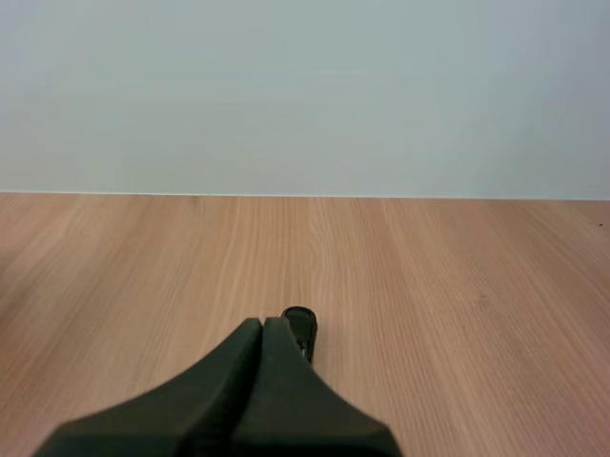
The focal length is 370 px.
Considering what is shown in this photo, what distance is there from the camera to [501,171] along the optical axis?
0.419 m

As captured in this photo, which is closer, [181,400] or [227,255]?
[181,400]

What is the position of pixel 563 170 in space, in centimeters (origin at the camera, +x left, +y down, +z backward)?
(-29.4, -7.1, -42.0)

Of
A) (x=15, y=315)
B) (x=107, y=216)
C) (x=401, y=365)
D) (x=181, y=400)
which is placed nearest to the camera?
(x=181, y=400)

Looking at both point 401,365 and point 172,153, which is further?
point 172,153

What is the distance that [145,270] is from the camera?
0.323 metres

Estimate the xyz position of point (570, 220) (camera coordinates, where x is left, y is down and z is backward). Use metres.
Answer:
(-0.291, -0.013, -0.405)

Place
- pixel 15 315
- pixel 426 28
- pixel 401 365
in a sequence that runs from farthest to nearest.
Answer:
pixel 426 28 → pixel 15 315 → pixel 401 365

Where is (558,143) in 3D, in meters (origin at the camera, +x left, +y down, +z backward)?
(-0.274, -0.098, -0.400)

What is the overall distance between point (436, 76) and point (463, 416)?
0.977ft

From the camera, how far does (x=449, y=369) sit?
9.86 inches

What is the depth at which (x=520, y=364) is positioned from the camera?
0.255 m

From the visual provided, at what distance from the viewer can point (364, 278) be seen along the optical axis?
32.4 cm

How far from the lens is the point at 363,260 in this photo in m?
0.343

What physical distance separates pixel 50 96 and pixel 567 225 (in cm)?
55.1

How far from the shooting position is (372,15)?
1.067 feet

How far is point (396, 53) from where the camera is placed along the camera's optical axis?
344mm

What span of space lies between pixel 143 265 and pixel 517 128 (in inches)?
15.75

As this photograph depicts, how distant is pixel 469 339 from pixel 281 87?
0.916ft

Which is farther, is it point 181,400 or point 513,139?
point 513,139

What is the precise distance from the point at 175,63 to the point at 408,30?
0.217 m

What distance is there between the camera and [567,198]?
0.442 m

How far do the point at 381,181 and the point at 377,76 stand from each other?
0.116 m
